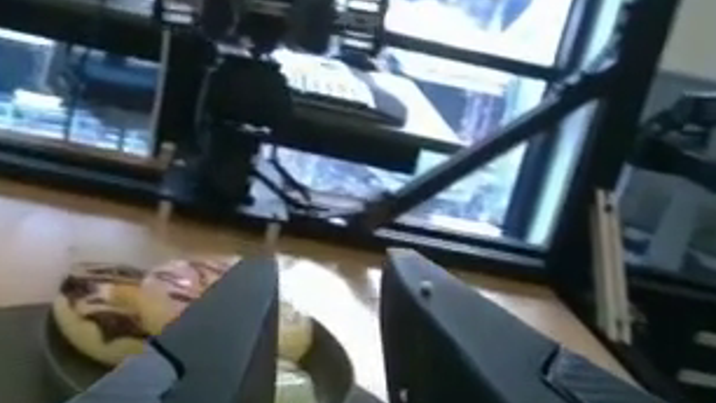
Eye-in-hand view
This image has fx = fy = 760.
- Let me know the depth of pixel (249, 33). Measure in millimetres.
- 574 millimeters
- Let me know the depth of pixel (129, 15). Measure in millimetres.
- 1098 millimeters
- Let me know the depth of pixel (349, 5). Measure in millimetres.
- 589 millimeters
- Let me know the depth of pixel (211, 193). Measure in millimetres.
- 765 millimeters
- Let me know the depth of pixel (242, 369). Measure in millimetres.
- 69 millimeters
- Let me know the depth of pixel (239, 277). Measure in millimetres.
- 90 millimeters
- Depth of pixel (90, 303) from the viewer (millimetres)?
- 453 millimeters
